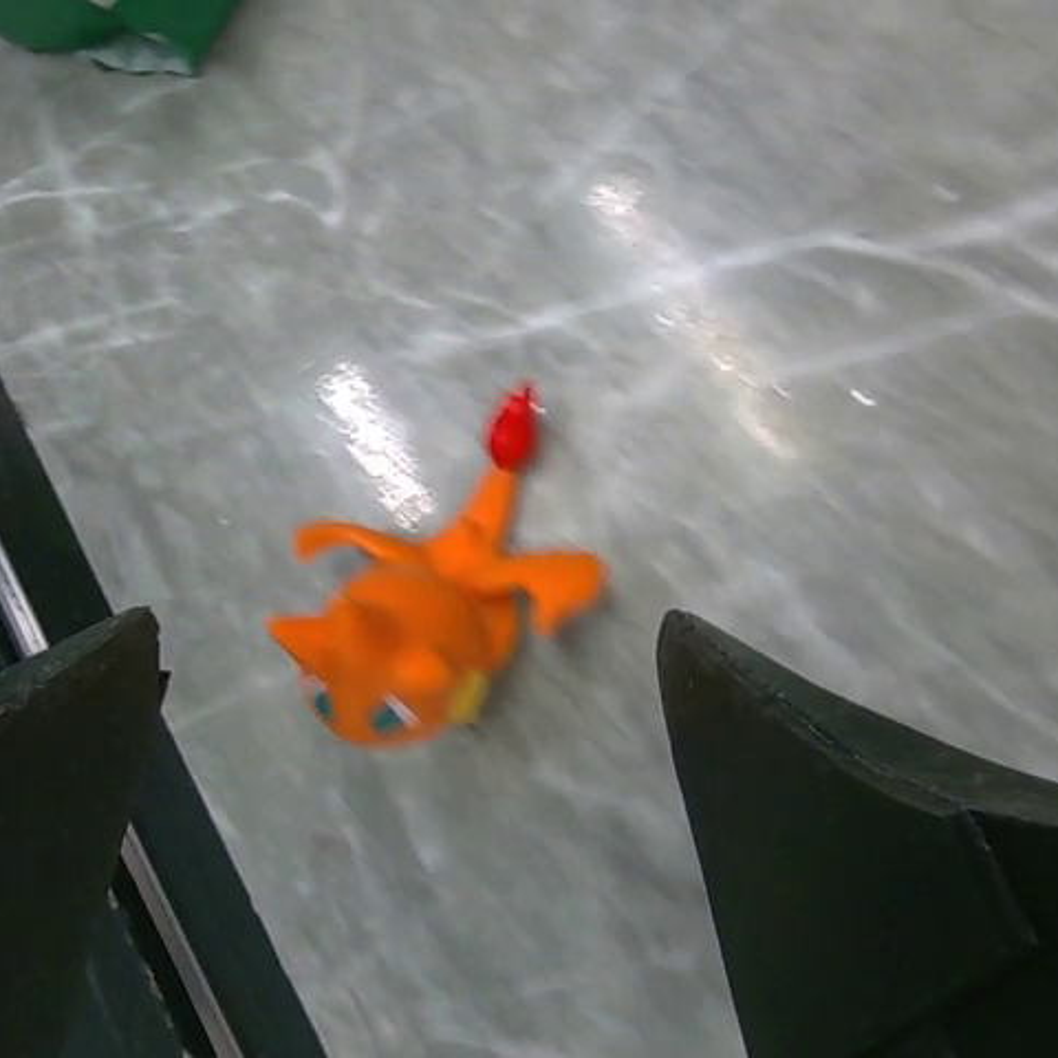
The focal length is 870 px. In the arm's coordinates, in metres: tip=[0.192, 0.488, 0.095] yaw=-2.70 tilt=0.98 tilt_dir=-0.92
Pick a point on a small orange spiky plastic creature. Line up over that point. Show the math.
Small orange spiky plastic creature: at (408, 644)
Going straight down, the gripper lands at: (464, 624)
Offset right in the image: about -0.007 m
Offset up in the image: about -0.003 m
Image right, in the arm's axes = (cos(yaw), sin(yaw)) = (cos(-2.70), sin(-2.70)) = (-0.904, -0.427)
Image up, in the arm's axes = (-sin(yaw), cos(yaw)) = (0.427, -0.904)
Move = offset right * image right + offset up * image up = -0.007 * (-0.904, -0.427) + (-0.003) * (0.427, -0.904) = (0.005, 0.006) m
Target = tip + move = (0.192, 0.488) + (0.005, 0.006) = (0.197, 0.494) m
Distance to move = sqrt(0.005^2 + 0.006^2) = 0.008 m
Lined up already (within 0.02 m)? 0.008 < 0.02, so yes
